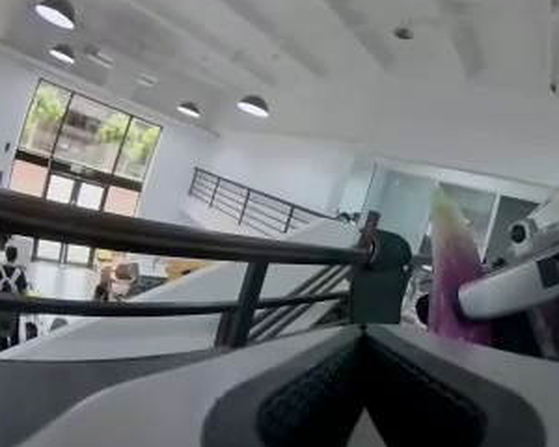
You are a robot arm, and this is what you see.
The eggplant seen at [448, 270] is how far from the camera?
A: 0.98 metres B: 0.31 metres C: 0.55 metres D: 0.17 metres
Answer: D
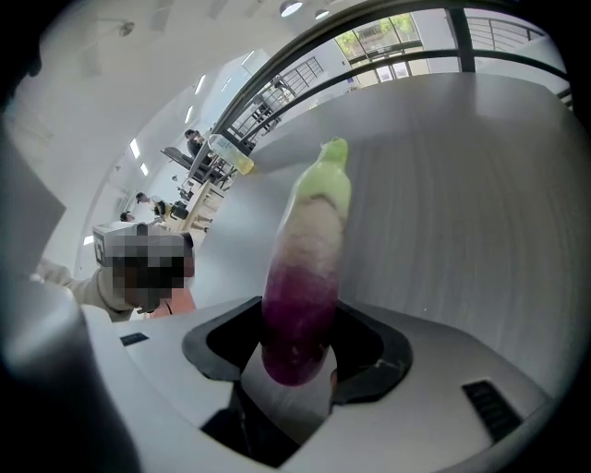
Point [365, 143] is how far from the camera?
A: 0.40 metres B: 0.11 metres C: 0.21 metres D: 0.06 metres
Answer: C
